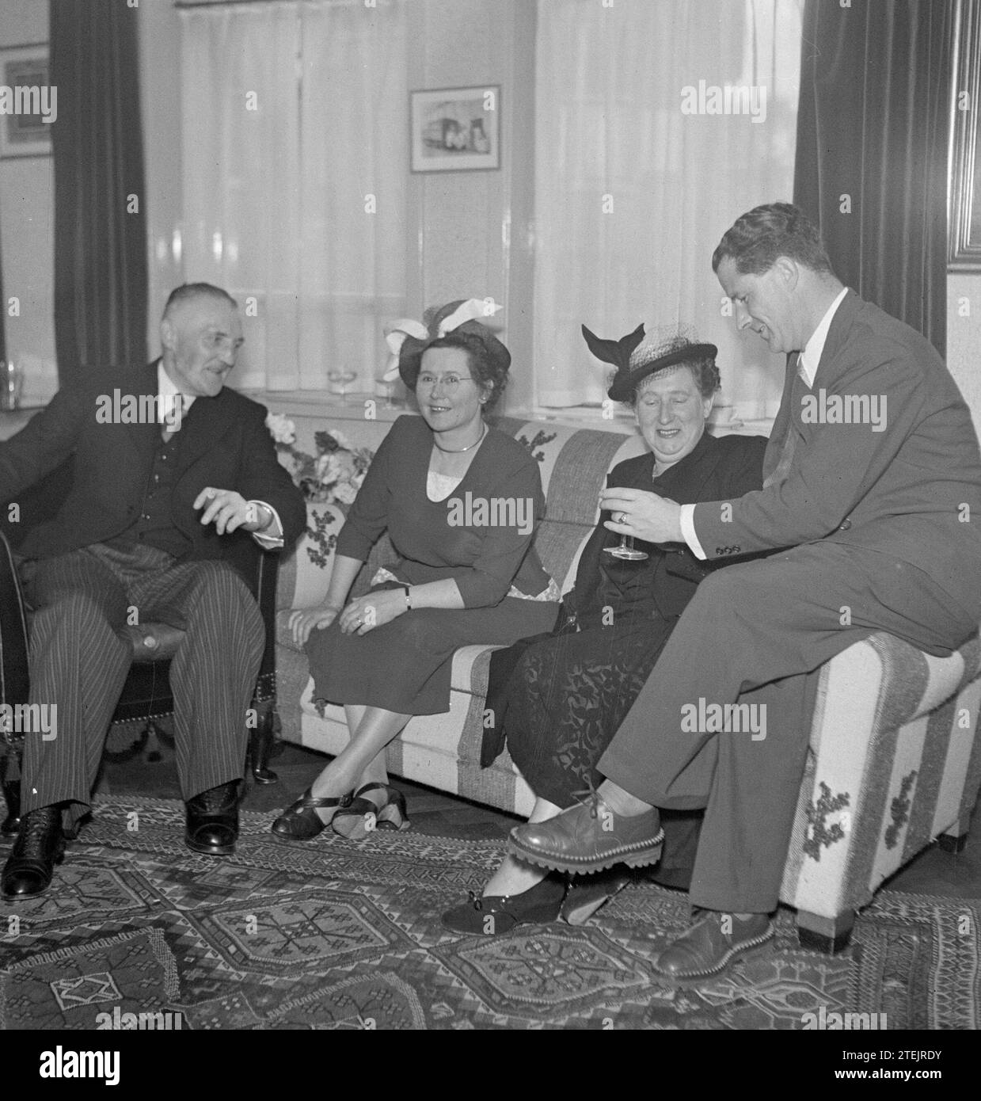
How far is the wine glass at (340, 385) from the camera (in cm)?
468.4
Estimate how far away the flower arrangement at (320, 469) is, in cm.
367.4
